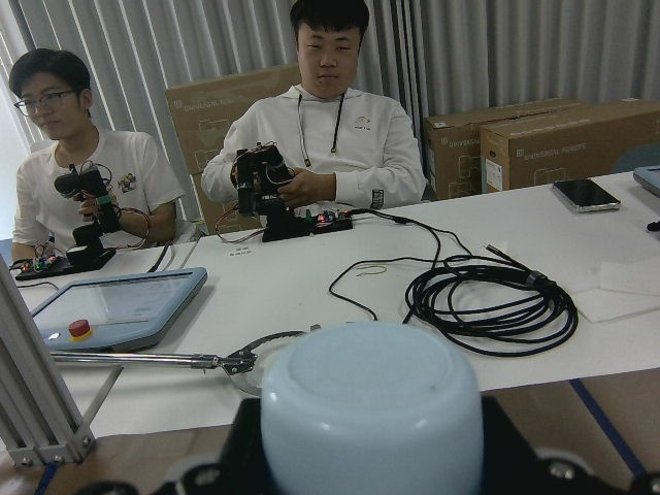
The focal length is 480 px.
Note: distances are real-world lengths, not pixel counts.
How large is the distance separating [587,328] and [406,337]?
565 millimetres

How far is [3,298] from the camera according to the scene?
0.365 metres

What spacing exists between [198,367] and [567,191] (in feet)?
2.617

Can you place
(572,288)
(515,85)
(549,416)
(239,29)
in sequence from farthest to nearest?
(515,85) > (239,29) > (572,288) > (549,416)

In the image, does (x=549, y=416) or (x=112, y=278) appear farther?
(x=112, y=278)

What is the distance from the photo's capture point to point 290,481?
0.113m

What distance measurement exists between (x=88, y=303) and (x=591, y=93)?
3297mm

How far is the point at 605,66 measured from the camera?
10.001 ft

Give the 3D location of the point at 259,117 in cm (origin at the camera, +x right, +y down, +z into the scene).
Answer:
(-20.8, -37.3, 137.0)

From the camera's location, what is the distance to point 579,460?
36.0 cm

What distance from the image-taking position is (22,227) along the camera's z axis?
56.68 inches

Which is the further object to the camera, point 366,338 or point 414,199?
point 414,199

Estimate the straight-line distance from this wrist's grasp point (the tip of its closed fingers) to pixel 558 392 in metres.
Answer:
0.331

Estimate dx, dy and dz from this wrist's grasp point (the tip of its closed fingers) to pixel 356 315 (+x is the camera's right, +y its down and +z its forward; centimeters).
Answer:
(2.4, 4.4, 56.0)

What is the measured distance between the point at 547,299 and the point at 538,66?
2872mm

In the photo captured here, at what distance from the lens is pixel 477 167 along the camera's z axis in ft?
9.517

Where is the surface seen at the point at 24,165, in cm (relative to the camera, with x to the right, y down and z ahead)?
(-90.7, -24.2, 140.8)

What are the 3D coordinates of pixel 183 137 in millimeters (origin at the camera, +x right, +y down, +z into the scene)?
(-843, -622, 2713)

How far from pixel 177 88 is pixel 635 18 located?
2786 mm

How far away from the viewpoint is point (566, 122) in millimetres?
2476

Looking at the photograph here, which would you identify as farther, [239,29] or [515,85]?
[515,85]

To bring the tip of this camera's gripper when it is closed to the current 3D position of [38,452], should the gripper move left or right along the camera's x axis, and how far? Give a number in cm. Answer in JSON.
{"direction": "left", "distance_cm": 27.4}

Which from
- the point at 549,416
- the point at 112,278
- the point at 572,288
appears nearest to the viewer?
the point at 549,416

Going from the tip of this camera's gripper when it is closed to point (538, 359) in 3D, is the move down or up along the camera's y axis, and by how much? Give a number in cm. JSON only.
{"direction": "down", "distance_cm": 7.6}

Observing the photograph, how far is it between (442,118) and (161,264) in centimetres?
245.9

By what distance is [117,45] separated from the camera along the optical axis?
2.929 m

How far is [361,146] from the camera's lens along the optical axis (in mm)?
1313
